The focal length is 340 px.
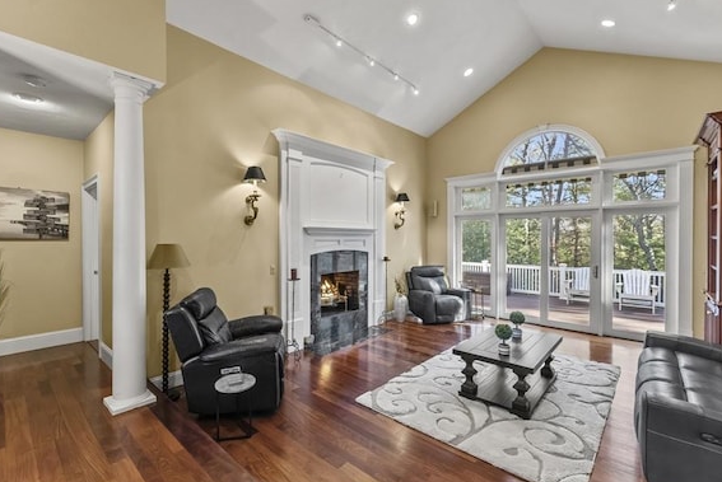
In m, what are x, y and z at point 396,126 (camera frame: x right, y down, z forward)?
(0.67, -2.21, 6.62)

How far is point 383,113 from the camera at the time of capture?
20.2 ft

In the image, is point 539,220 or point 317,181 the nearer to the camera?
point 317,181

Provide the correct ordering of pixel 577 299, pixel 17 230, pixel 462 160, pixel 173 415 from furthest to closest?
pixel 462 160, pixel 577 299, pixel 17 230, pixel 173 415

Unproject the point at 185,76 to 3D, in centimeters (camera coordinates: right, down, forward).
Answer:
(-189, -177, 362)

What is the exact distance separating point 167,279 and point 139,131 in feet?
4.42

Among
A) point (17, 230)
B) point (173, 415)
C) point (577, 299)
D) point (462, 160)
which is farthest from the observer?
point (462, 160)

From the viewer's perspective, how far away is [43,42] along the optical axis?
2.29m

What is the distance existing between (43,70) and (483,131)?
632cm

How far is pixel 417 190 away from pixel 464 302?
2.43m

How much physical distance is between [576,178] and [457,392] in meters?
4.33

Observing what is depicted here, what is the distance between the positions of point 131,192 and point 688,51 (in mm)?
6740

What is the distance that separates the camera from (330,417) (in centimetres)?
292

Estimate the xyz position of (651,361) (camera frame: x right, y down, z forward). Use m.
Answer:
(2.52, 1.05, 3.09)

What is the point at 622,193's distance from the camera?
5.46m

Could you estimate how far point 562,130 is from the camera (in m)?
5.79

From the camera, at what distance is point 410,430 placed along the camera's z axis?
2.78 meters

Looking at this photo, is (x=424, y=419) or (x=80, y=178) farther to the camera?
(x=80, y=178)

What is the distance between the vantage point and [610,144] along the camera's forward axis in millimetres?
5406

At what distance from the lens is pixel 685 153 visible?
4.83m

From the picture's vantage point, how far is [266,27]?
12.7 ft

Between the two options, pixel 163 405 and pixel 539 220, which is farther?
pixel 539 220

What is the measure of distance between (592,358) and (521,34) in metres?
4.87
